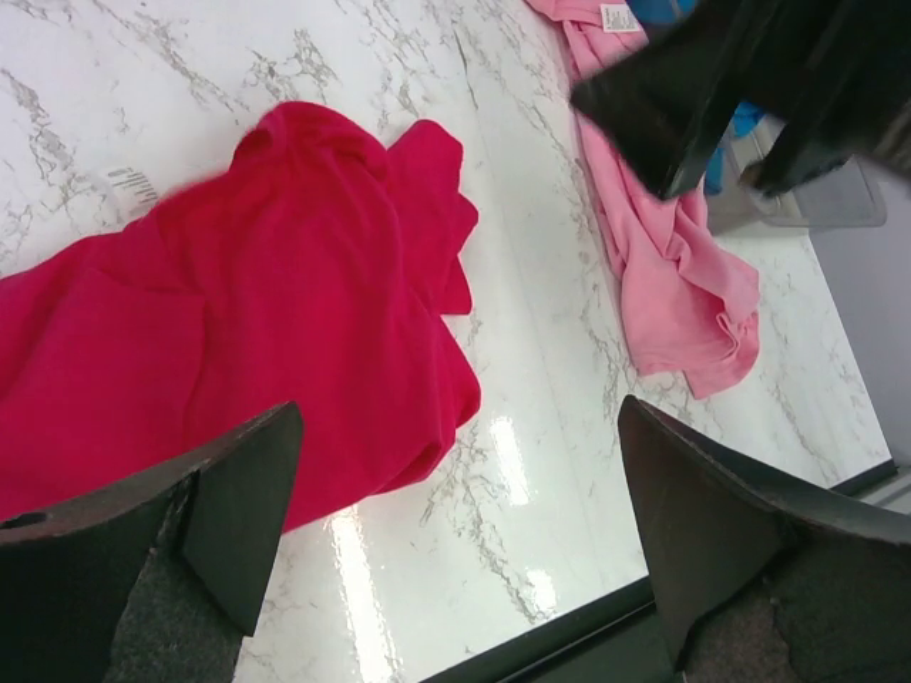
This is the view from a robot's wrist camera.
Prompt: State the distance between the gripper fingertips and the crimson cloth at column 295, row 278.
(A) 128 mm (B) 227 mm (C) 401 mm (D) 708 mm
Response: (B) 227 mm

